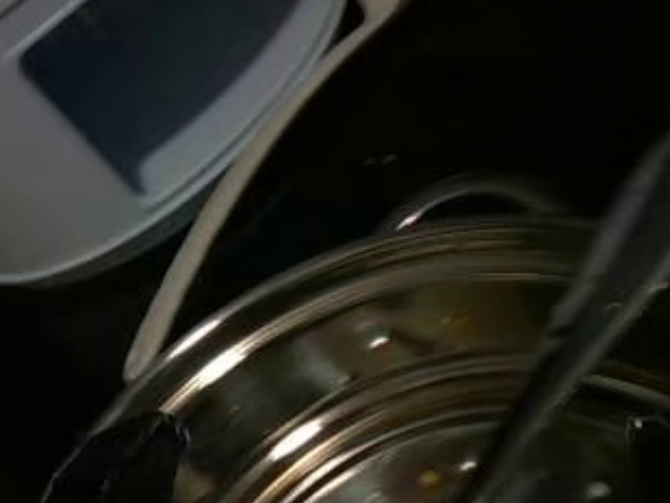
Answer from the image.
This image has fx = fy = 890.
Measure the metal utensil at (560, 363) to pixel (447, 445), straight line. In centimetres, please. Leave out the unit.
5.1
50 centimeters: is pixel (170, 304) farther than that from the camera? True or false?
False
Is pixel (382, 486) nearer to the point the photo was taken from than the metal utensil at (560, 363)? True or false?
False
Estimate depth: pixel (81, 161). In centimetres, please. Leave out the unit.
35.5
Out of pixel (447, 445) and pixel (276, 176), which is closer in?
pixel (447, 445)
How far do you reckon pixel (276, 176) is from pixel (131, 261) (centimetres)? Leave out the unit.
7.5
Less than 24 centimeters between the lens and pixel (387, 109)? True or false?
False
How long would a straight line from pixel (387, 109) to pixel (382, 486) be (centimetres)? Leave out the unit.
18.6
